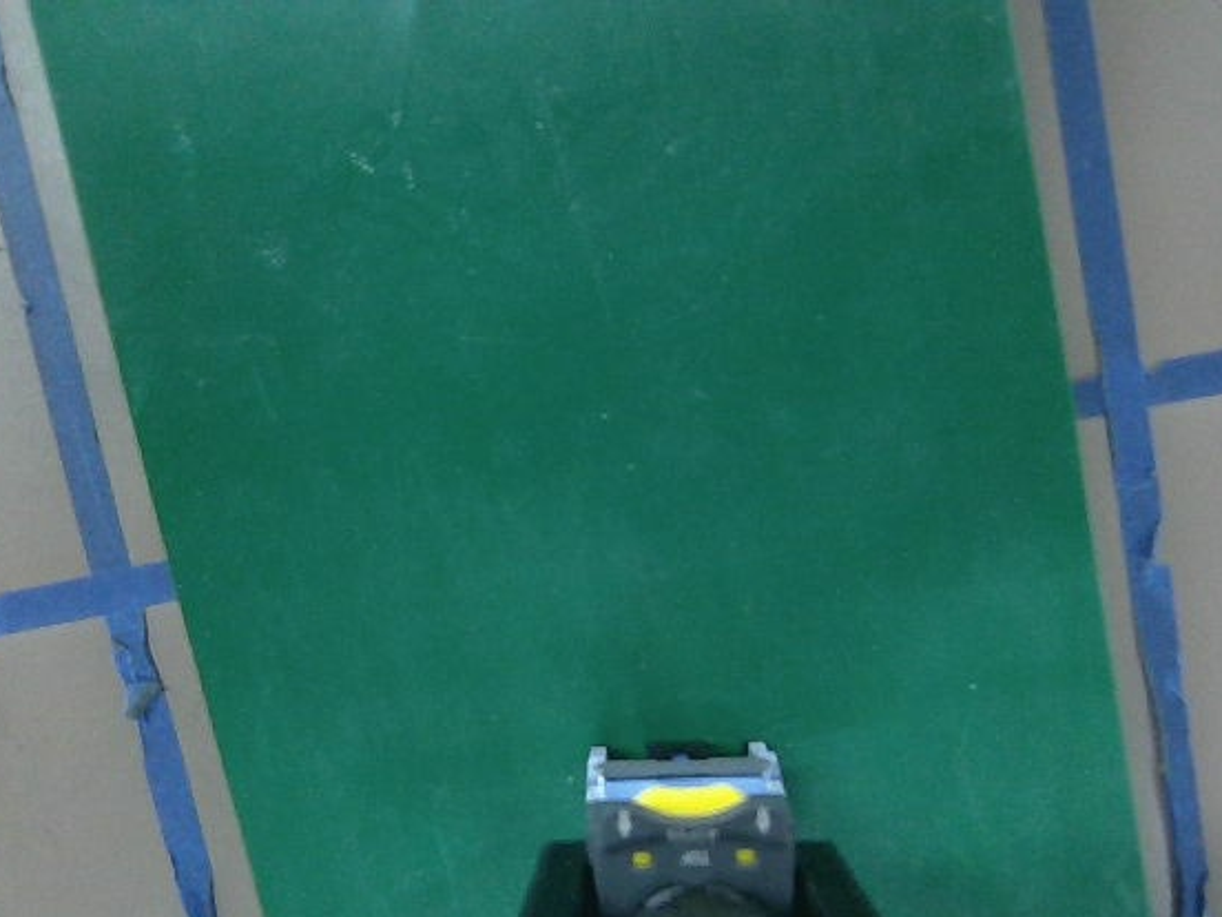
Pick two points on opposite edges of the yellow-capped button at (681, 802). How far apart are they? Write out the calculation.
Physical size ≈ 1.5 cm
Opposite edges: (638, 805), (745, 798)
Size in pixels = √((745 − 638)² + (805 − 798)²) = 107 px
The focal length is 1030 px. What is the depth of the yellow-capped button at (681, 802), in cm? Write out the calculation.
Depth = focal length × physical size ÷ size in pixels = 1030 × 1.5 ÷ 107 = 14.4 cm
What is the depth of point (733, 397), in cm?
16.8
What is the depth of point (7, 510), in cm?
24.7
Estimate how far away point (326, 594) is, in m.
0.17
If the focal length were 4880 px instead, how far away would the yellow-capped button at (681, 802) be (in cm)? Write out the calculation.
Depth = focal length × physical size ÷ size in pixels = 4880 × 1.5 ÷ 107 = 68.4 cm
